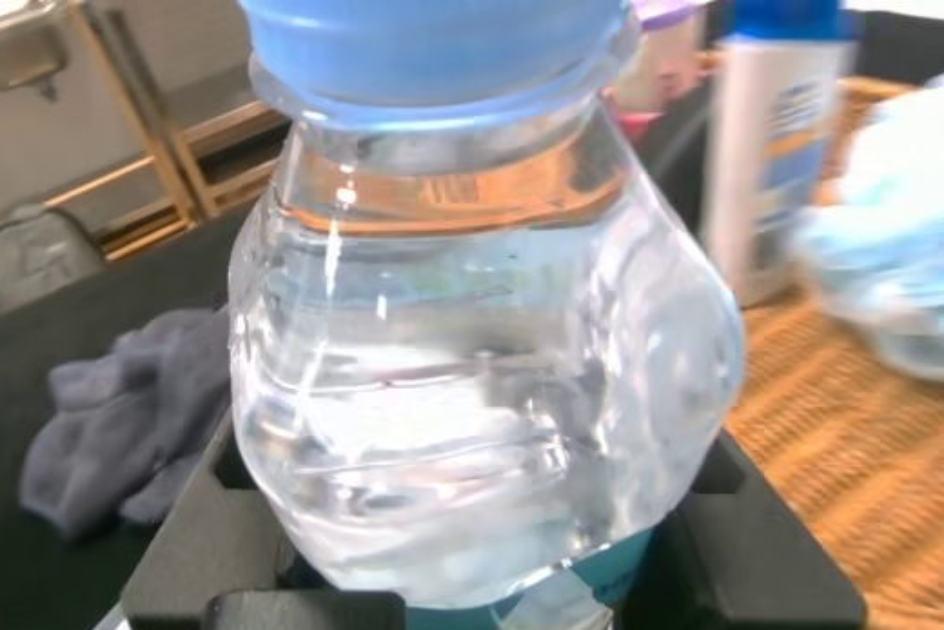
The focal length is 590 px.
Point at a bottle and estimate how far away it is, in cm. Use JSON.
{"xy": [788, 46], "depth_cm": 23.7}
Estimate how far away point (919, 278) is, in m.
0.23
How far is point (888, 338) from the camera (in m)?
0.24
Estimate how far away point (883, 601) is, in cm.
20.9
